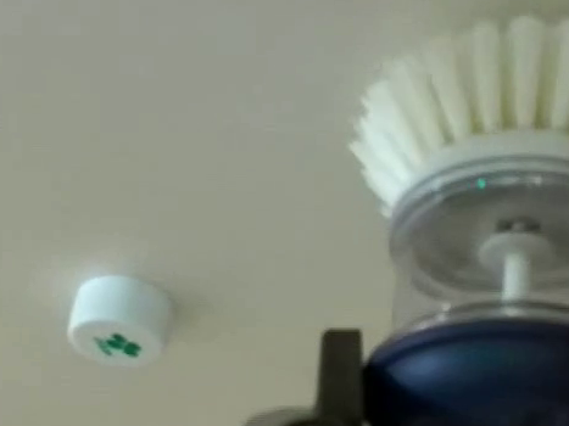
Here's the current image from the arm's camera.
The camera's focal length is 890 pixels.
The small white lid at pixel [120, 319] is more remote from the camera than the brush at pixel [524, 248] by 0.120 m.
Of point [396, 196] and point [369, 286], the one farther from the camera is point [369, 286].
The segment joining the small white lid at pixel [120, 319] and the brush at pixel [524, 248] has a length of 0.153 m.
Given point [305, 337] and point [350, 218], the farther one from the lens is point [305, 337].
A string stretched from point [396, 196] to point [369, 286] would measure 0.085 m.
